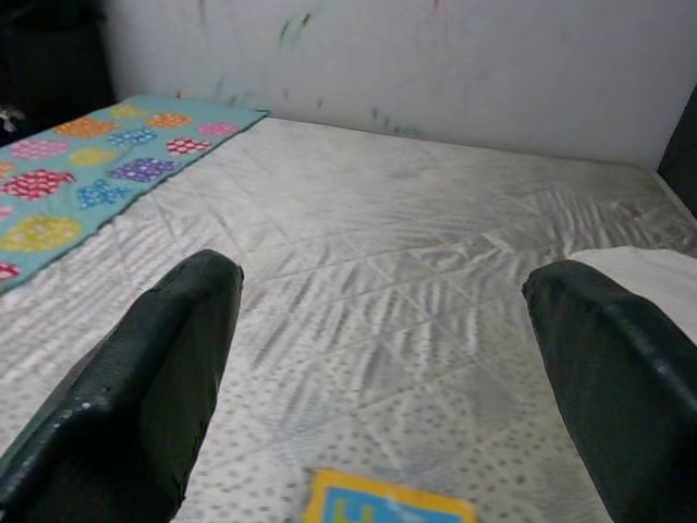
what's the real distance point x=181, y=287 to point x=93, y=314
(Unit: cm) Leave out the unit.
69
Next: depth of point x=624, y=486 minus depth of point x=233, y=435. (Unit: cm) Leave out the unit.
-44
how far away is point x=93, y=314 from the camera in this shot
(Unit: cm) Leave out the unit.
67
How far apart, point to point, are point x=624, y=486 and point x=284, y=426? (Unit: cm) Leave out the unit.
49
